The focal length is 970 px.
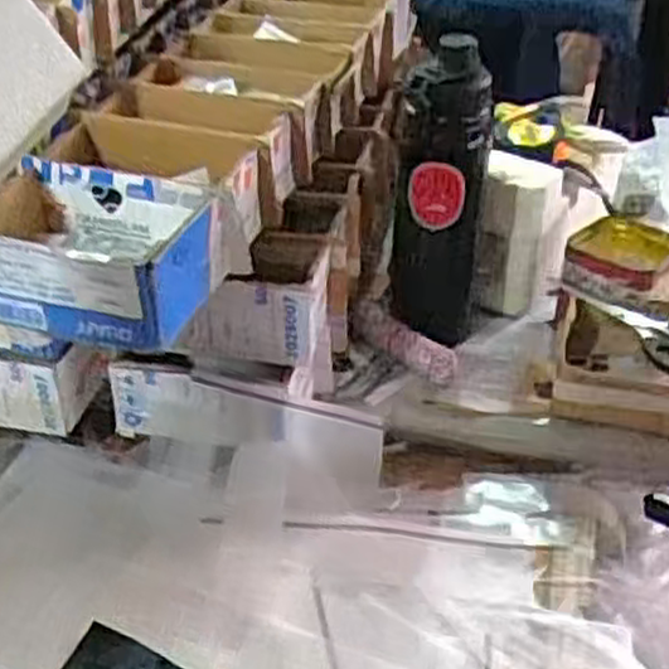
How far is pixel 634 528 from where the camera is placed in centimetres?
121.8

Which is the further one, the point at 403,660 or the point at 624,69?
the point at 624,69

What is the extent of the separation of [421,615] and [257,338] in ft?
0.812

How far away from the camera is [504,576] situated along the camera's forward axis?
742 mm

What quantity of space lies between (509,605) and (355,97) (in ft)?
1.643

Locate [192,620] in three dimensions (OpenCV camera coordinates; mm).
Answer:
(-105, 210, 700)

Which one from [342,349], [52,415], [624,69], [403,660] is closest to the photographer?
[403,660]

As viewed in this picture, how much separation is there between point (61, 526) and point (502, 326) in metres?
0.452

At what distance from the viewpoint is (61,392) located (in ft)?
2.594

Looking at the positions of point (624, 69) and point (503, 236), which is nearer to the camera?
point (503, 236)

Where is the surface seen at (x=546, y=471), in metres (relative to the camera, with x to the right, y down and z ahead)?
(0.182, 0.118, 0.832)

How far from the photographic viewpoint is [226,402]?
76.4cm

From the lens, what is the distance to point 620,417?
81.8cm

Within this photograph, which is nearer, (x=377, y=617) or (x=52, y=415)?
(x=377, y=617)

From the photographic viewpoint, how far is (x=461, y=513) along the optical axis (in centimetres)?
79.5

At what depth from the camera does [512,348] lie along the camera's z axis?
927mm

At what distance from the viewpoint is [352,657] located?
683mm

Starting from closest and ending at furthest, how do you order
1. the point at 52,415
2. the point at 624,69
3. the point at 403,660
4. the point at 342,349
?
the point at 403,660
the point at 52,415
the point at 342,349
the point at 624,69

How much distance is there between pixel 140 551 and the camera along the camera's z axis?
2.486 feet

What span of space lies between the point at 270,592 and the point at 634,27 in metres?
1.159

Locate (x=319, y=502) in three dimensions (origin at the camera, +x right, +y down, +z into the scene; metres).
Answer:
(-0.012, 0.138, 0.792)

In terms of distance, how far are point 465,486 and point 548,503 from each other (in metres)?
0.070

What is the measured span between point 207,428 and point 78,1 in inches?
14.41
